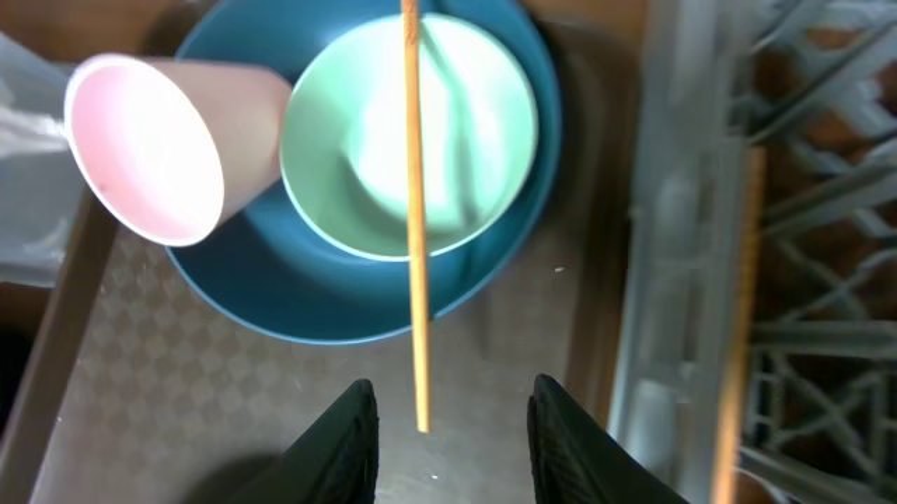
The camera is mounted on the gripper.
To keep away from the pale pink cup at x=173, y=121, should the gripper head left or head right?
Right
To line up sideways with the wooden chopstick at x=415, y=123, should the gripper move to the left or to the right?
Left
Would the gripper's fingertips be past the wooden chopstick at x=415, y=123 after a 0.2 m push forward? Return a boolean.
True
